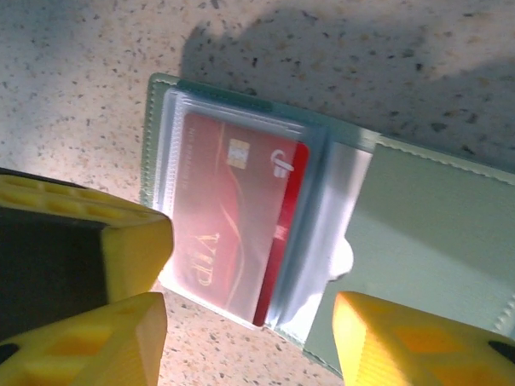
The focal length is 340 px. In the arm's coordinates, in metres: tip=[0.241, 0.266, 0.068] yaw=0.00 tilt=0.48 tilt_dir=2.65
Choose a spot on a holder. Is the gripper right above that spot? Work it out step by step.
Holder: pixel (431, 224)
Spot straight below the gripper: (301, 241)
Offset right in the image ≈ 0.046 m
Offset up in the image ≈ 0.015 m
Image right, in the arm's axes = (cos(yaw), sin(yaw)) = (cos(0.00), sin(0.00)) = (1.000, 0.000)
Image up, in the arm's axes = (-sin(yaw), cos(yaw)) = (0.000, 1.000)
Move = offset right * image right + offset up * image up = 0.046 * (1.000, 0.000) + 0.015 * (0.000, 1.000) = (0.046, 0.015) m
Target = tip + move = (0.241, 0.266) + (0.046, 0.015) = (0.287, 0.281) m
Length of the move = sqrt(0.046^2 + 0.015^2) = 0.048 m
Lined up (within 0.02 m)? 0.048 >= 0.02, so no
